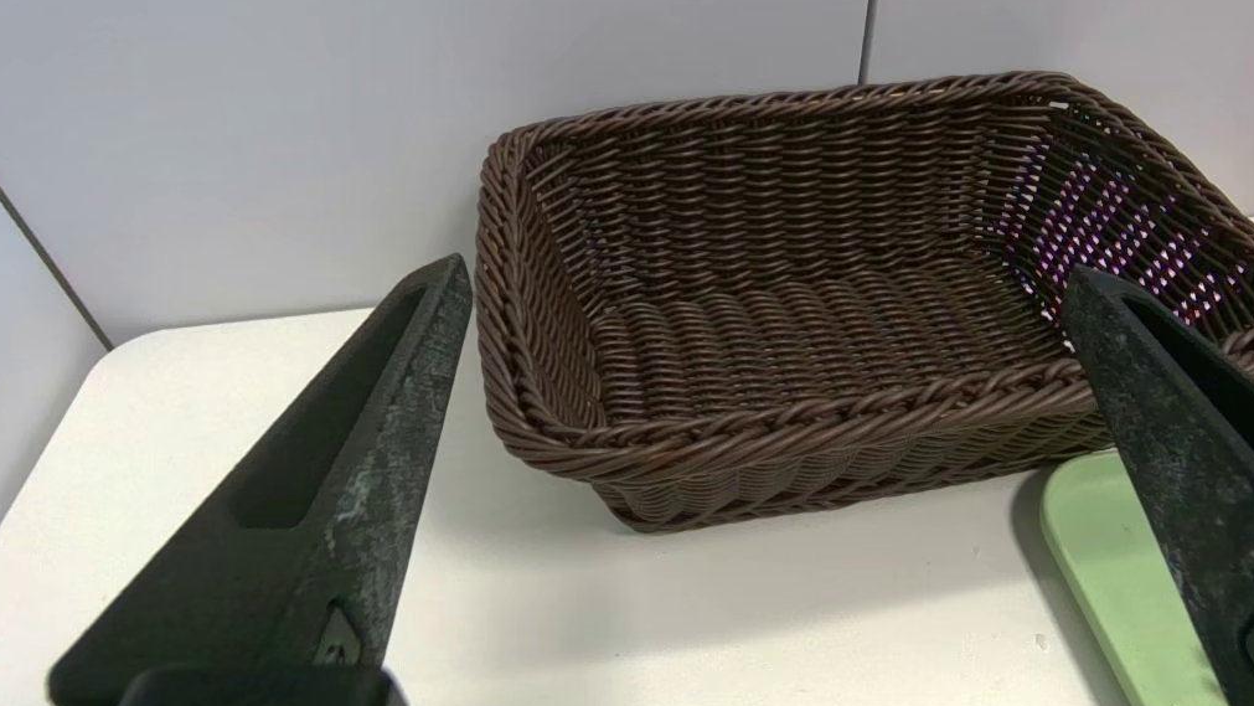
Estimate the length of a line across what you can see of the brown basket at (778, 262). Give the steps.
Real size ≈ 18.9 cm
Edge pixels: (869, 85), (925, 488)
Size in pixels = √((925 - 869)² + (488 - 85)²) = 407 px
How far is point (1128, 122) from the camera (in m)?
0.364
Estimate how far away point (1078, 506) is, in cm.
32.9
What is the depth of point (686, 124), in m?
0.374
